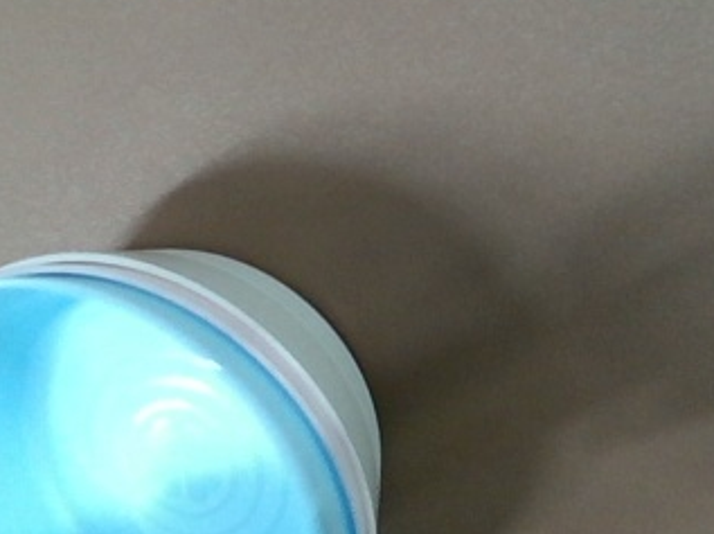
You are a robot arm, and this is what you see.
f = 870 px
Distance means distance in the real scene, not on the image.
The straight-line distance between the point at (190, 481) and the point at (379, 476) is 4.9 centimeters.
In this photo, of the point at (77, 152) and the point at (609, 176), the more distant one is the point at (77, 152).
The point at (440, 505) is at a depth of 22.8 centimeters.
The distance between the camera and the point at (438, 201) comes out to 20.7 centimeters.
